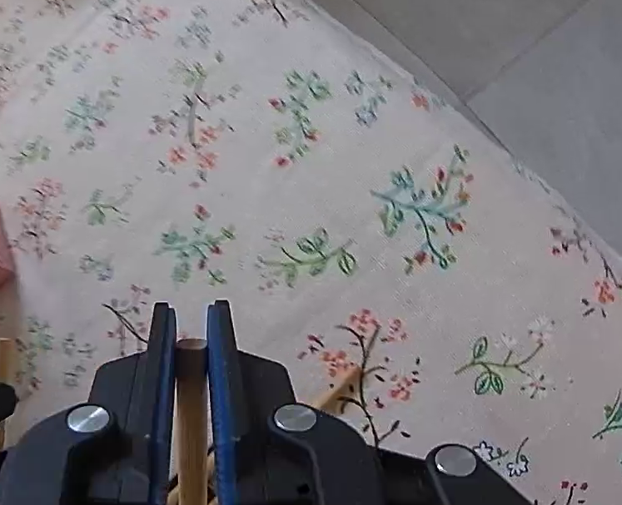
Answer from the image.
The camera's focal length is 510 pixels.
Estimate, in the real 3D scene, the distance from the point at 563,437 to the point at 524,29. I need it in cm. 47.6 centimetres.
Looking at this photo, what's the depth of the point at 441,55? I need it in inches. 20.8 inches.
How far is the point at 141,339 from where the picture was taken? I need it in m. 0.240 metres.
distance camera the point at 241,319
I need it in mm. 229 millimetres.
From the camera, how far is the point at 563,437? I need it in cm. 17.2 centimetres.
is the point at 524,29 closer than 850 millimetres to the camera Yes.
